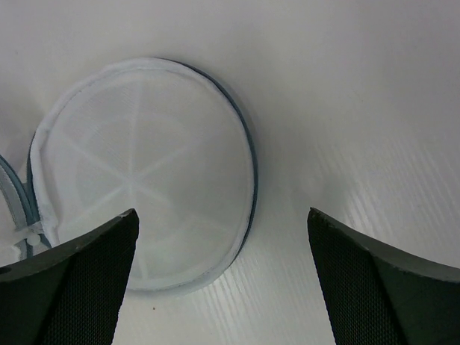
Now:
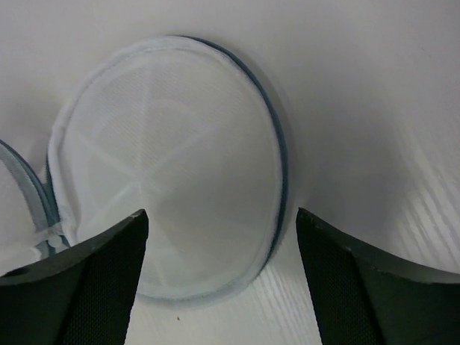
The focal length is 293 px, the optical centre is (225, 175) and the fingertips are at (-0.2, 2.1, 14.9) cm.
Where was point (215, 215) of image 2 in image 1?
[196, 214]
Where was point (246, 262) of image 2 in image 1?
[221, 254]
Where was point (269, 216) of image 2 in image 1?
[242, 215]
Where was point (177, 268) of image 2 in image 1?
[158, 262]
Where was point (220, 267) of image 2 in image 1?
[197, 260]
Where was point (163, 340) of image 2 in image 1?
[139, 330]
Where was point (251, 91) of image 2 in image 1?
[231, 113]
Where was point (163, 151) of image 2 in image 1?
[153, 158]
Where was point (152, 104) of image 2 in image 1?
[143, 116]
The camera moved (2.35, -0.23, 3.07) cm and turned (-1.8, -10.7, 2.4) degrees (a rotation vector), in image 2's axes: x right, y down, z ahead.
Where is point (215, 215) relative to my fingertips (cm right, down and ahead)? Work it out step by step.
In image 1: (196, 214)
Lens distortion: small
Without the rotation = (196, 214) rotated by (1.8, 10.7, -2.4) degrees = (252, 205)
Disparity in x = 252 - 215 = 37 px
Pixels from centre = 252 - 225 = 27 px
Depth = (focal length * move right - pixels from centre * move ahead) / disparity = (293 * 2.35 - 27 * 3.07) / 37 = (688.55 - 82.89) / 37 = 605.66 / 37 = 16.4 cm
Right of the camera = (x - centre x) * depth / focal length = (215 - 225) * 16.4 / 293 = -0.6 cm
Down from the camera = (y - centre y) * depth / focal length = (215 - 175) * 16.4 / 293 = 2.2 cm
Offset = (right, down, depth) - fingertips = (-0.6, 2.2, 16.4) - (-0.2, 2.1, 14.9) = (-0.4, 0.1, 1.5) cm
If I closed now, would that point be between the fingertips? maybe
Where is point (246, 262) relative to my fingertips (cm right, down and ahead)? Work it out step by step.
In image 1: (221, 254)
Lens distortion: small
Without the rotation = (221, 254) rotated by (1.8, 10.7, -2.4) degrees = (279, 244)
Disparity in x = 279 - 246 = 33 px
Pixels from centre = 279 - 225 = 54 px
Depth = (focal length * move right - pixels from centre * move ahead) / disparity = (293 * 2.35 - 54 * 3.07) / 33 = (688.55 - 165.78) / 33 = 522.77 / 33 = 15.8 cm
Right of the camera = (x - centre x) * depth / focal length = (246 - 225) * 15.8 / 293 = 1.1 cm
Down from the camera = (y - centre y) * depth / focal length = (262 - 175) * 15.8 / 293 = 4.7 cm
Offset = (right, down, depth) - fingertips = (1.1, 4.7, 15.8) - (-0.2, 2.1, 14.9) = (1.3, 2.6, 0.9) cm
If I closed now, would that point be between the fingertips? no
